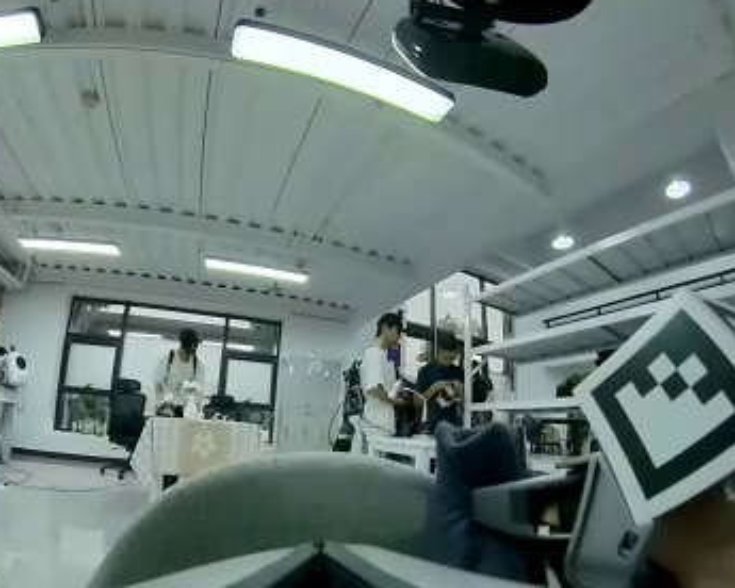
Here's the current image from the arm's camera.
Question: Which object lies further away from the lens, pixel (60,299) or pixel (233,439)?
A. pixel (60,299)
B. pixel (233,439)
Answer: A

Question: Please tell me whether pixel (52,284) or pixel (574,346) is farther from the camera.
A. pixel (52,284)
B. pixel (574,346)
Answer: A

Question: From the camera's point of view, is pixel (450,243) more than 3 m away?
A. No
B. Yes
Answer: B

